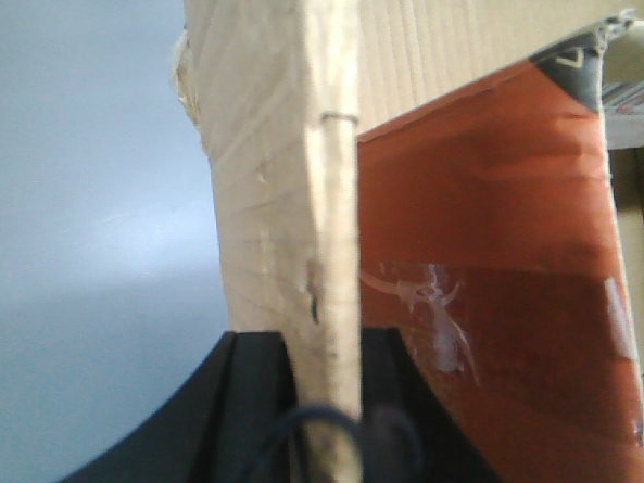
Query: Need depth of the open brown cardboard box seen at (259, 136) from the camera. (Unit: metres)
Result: 0.112 m
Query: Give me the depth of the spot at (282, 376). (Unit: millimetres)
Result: 92 mm
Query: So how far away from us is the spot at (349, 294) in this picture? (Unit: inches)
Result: 3.3 in
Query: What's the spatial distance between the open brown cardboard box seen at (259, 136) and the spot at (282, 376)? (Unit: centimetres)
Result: 4.9 cm
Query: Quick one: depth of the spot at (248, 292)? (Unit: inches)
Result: 6.0 in
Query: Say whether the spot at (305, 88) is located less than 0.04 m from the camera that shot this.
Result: nope
